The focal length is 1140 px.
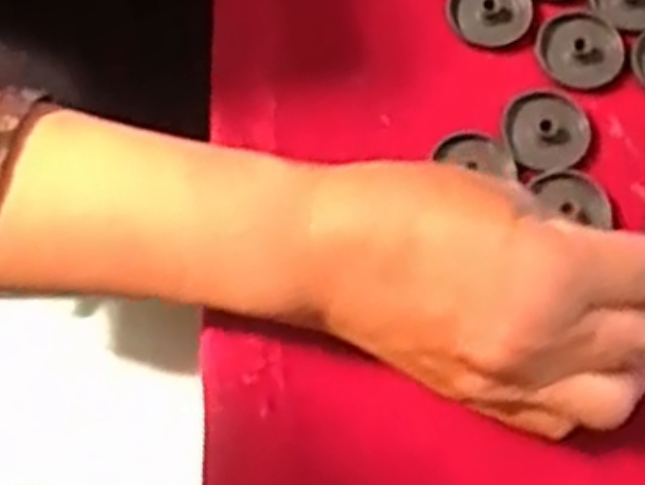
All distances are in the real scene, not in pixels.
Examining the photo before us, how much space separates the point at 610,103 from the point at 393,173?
118mm

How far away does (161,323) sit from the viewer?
1168mm

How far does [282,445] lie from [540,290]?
10.9 cm

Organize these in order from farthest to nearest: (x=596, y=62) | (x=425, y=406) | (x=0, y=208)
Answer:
(x=596, y=62)
(x=425, y=406)
(x=0, y=208)

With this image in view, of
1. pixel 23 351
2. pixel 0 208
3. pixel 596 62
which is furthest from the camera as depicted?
pixel 23 351

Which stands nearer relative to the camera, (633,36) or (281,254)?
(281,254)

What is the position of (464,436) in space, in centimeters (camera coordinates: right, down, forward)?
(4.9, 6.6, 40.8)

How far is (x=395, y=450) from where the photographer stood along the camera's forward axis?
406 mm

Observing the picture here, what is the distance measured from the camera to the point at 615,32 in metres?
0.457

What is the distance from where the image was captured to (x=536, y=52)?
1.488 ft

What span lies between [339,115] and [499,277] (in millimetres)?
114

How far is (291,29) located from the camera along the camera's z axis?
451mm

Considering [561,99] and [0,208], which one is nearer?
[0,208]

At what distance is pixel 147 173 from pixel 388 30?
0.130m

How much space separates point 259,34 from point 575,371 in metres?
0.180

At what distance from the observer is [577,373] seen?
0.372 meters

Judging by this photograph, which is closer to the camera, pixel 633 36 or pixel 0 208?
pixel 0 208

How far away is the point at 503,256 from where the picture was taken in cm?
36.0

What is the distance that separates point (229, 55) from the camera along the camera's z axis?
0.450m

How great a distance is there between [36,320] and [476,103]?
0.813 meters

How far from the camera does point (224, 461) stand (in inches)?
15.90

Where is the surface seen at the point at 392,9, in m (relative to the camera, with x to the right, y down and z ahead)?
(0.028, -0.093, 0.455)

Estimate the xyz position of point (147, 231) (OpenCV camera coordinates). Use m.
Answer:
(-0.057, -0.003, 0.369)
